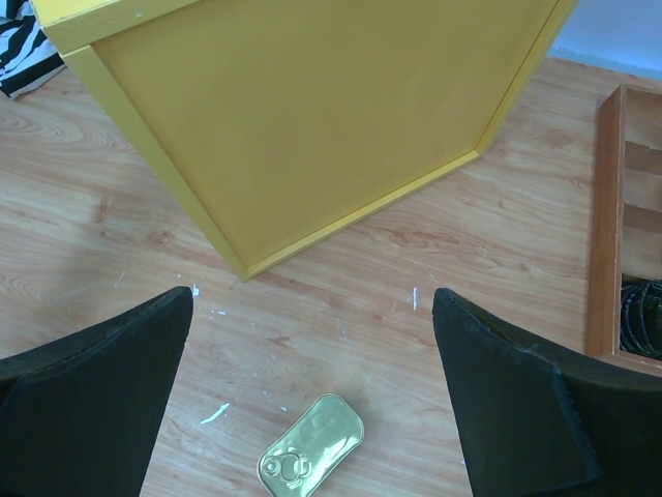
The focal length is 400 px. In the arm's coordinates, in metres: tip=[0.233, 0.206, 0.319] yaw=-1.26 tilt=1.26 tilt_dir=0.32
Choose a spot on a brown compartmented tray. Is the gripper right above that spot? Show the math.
Brown compartmented tray: at (610, 229)
Where the gripper would land: (329, 373)
Gap right in the image ≈ 0.315 m
Gap up in the image ≈ 0.148 m
Image right, in the arm's axes = (cos(yaw), sin(yaw)) = (cos(-1.26), sin(-1.26)) = (0.306, -0.952)
Image up, in the arm's axes = (-sin(yaw), cos(yaw)) = (0.952, 0.306)
Move = gap right × image right + gap up × image up = 0.315 × (0.306, -0.952) + 0.148 × (0.952, 0.306) = (0.237, -0.255) m
Goal = tip + move = (0.233, 0.206) + (0.237, -0.255) = (0.470, -0.049) m
Length of the move = √(0.237² + (-0.255)²) = 0.348 m
Lined up (within 0.02 m)? 0.348 ≥ 0.02, so no
